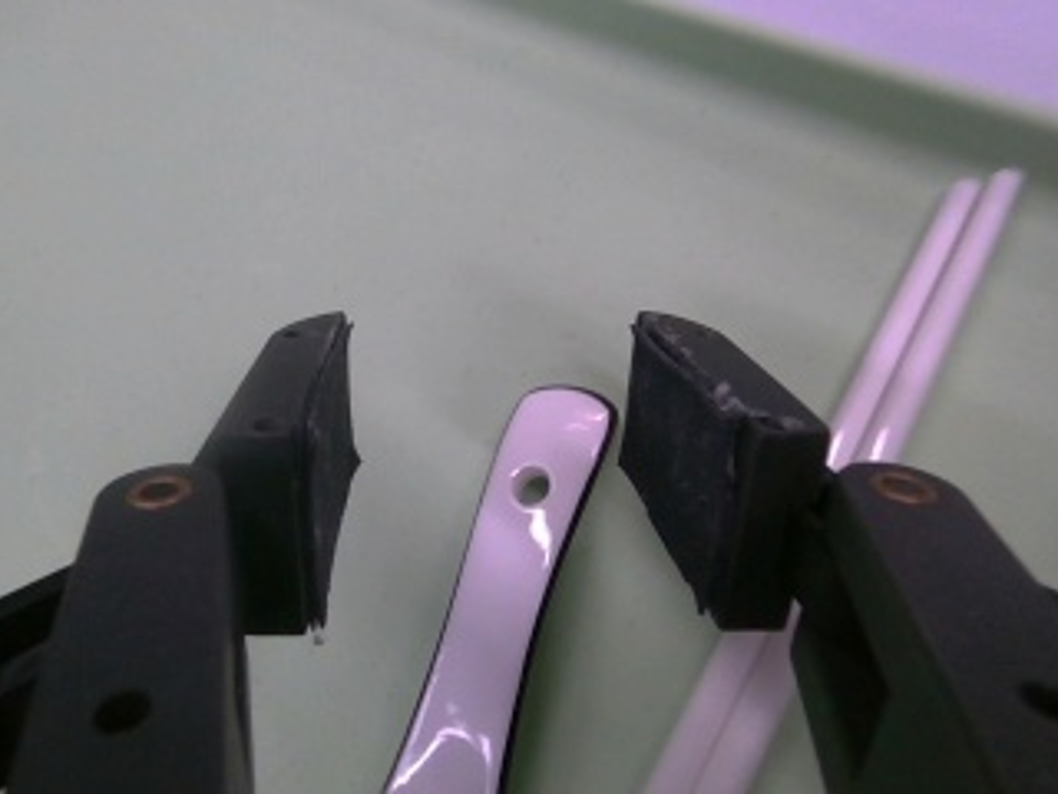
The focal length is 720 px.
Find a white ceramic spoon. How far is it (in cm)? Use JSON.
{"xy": [500, 580], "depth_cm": 11.7}
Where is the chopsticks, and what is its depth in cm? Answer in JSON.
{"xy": [894, 329], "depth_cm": 10.8}
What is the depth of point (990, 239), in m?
0.106
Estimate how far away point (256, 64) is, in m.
0.178
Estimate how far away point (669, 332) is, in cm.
9.6
